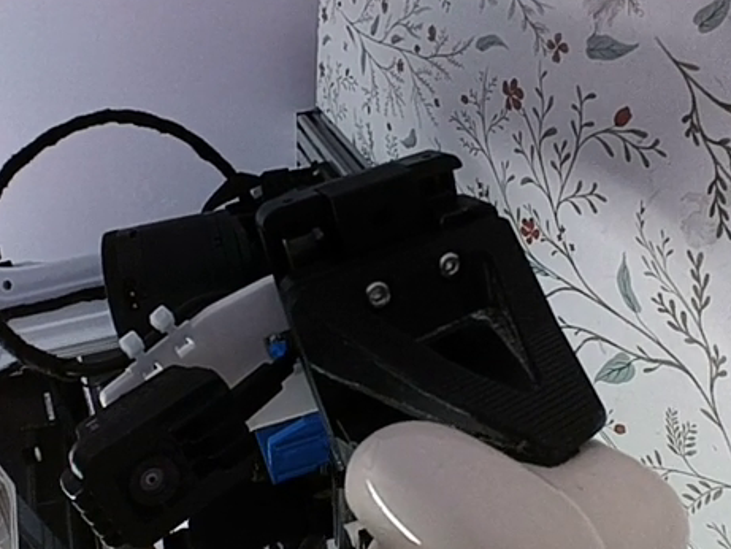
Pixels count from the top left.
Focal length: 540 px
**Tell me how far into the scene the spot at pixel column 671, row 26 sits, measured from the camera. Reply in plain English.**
As far as I can tell, the spot at pixel column 671, row 26 is 0.176 metres from the camera.

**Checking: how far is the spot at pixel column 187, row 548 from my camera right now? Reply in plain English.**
In this image, the depth of the spot at pixel column 187, row 548 is roughly 2.532 metres.

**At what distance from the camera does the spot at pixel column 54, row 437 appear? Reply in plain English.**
The depth of the spot at pixel column 54, row 437 is 3.862 metres.

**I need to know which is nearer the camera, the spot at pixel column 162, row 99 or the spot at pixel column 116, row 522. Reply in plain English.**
Depth-wise, of the spot at pixel column 162, row 99 and the spot at pixel column 116, row 522, the nearer is the spot at pixel column 116, row 522.

